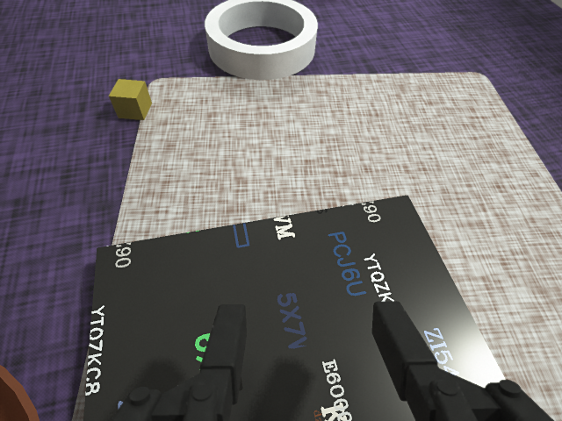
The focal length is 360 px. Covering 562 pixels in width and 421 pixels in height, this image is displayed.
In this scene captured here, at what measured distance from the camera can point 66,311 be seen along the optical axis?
0.630ft

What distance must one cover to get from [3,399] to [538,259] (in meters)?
0.28

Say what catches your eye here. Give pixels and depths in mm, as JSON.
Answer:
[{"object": "book", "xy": [290, 312], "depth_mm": 177}, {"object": "cube", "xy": [131, 99], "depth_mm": 261}]

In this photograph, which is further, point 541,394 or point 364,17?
point 364,17

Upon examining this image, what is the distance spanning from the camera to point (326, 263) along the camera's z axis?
19.3 cm

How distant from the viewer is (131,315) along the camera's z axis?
0.573 feet

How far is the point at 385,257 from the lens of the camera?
19.6 cm

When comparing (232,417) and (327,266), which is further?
(327,266)

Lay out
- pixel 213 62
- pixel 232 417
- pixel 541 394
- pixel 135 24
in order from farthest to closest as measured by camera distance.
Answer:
pixel 135 24, pixel 213 62, pixel 541 394, pixel 232 417

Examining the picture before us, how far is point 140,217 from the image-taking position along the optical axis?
8.87 inches

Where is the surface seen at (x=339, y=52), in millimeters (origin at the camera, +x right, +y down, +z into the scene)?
(55, -149, 339)

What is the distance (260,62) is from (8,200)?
20.6 centimetres

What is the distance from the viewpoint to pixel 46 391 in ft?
0.56

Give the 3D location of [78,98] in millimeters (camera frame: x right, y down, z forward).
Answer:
(-164, -91, 291)

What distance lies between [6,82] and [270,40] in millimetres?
232

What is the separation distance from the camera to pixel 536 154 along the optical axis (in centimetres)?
26.6

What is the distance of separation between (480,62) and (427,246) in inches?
9.12

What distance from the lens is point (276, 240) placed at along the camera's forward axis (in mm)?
200
